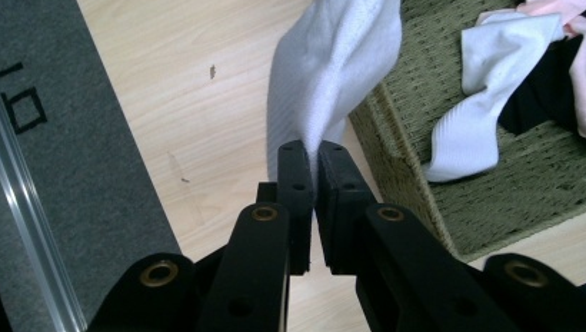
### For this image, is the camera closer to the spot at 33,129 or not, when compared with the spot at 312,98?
Nope

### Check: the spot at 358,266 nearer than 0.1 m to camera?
Yep

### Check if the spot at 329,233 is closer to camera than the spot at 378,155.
Yep

